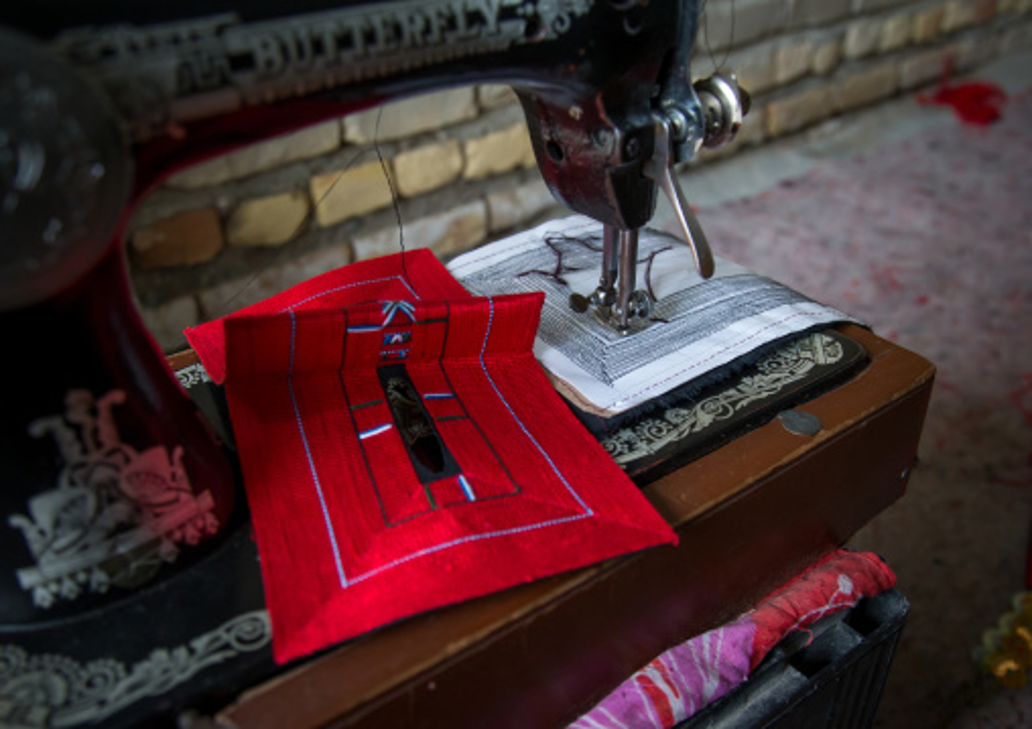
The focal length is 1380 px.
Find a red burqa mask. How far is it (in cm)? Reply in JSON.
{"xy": [411, 453], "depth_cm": 49.6}
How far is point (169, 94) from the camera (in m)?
0.421
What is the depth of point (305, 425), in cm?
50.6
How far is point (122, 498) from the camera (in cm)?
44.9
